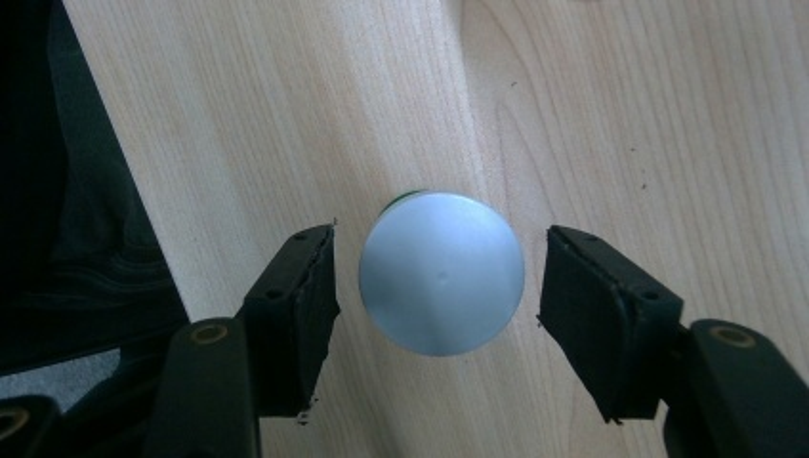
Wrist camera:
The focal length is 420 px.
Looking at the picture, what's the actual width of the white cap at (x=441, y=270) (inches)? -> about 1.5 inches
